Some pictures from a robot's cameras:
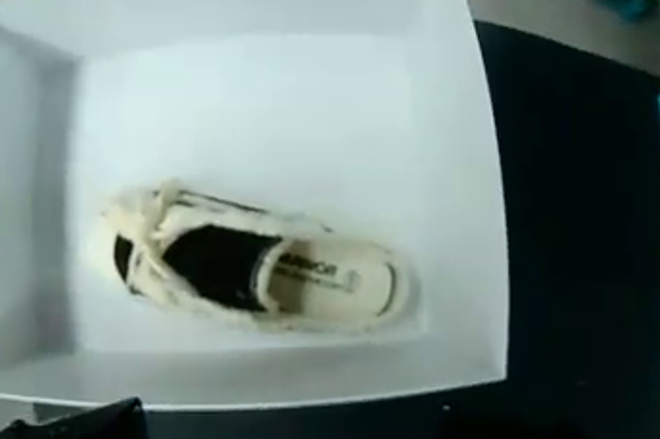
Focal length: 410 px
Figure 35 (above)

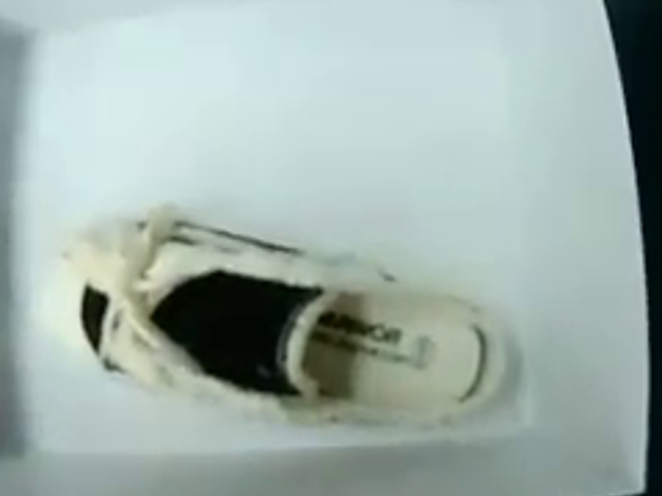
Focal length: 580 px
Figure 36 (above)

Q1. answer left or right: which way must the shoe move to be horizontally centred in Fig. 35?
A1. right

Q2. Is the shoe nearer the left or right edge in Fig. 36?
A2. left

